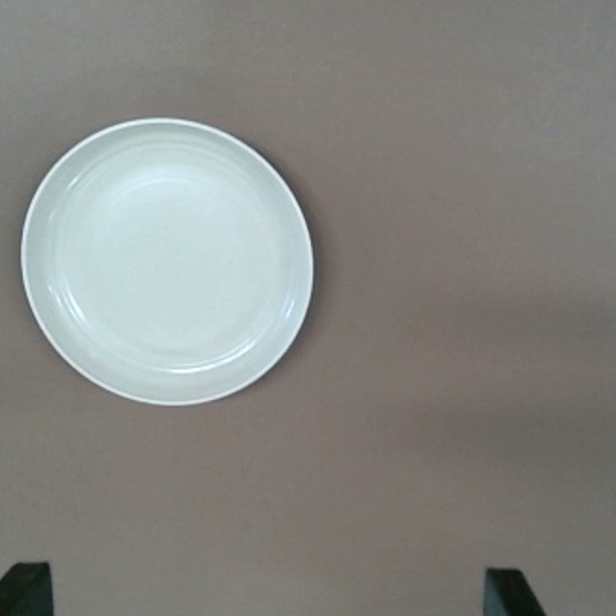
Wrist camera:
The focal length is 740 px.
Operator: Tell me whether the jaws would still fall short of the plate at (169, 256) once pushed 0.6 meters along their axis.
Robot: No
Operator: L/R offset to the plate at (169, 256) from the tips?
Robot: 9.5 centimeters left
